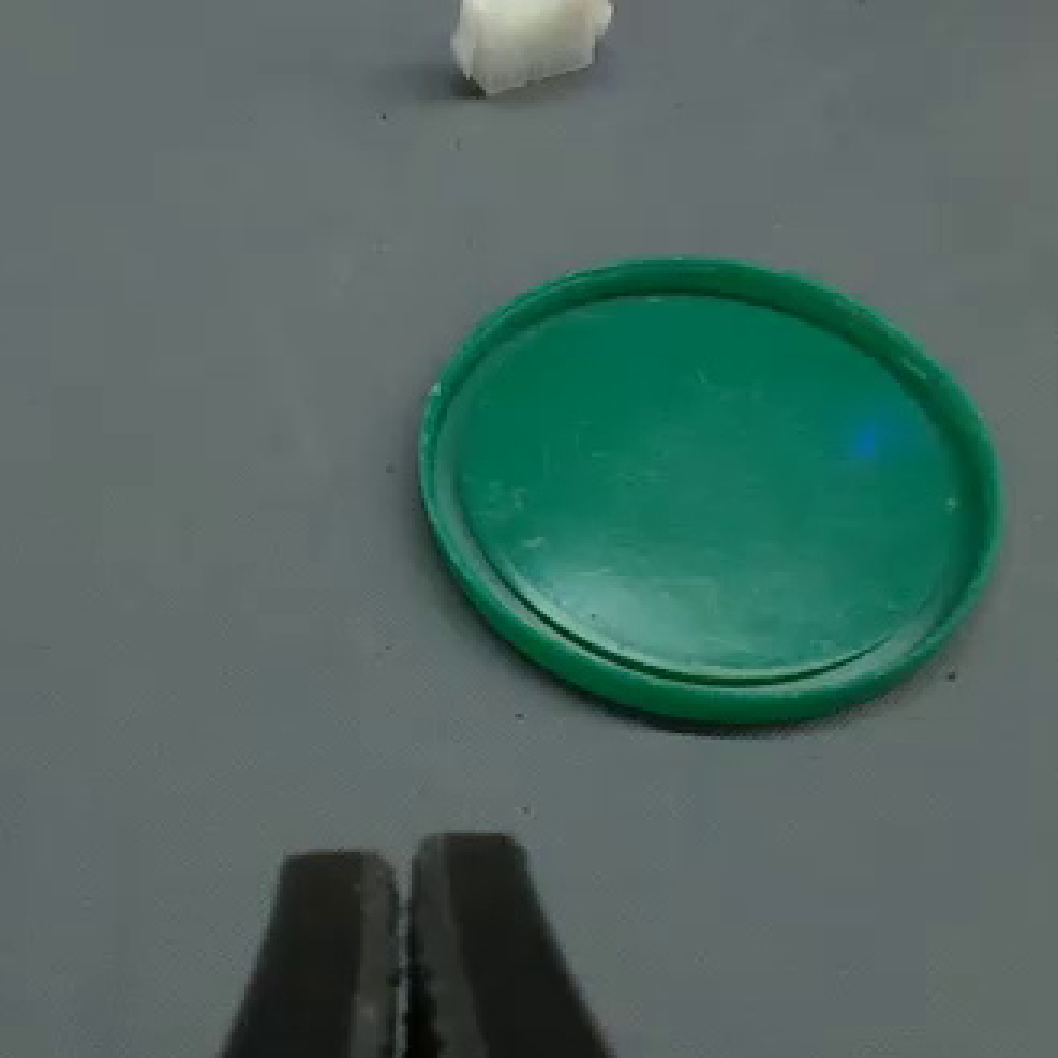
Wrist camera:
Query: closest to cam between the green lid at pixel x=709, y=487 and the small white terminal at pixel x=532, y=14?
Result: The green lid is nearer.
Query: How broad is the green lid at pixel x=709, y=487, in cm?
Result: About 8.5 cm across.
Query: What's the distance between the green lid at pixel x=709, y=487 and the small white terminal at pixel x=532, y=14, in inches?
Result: roughly 4.0 in
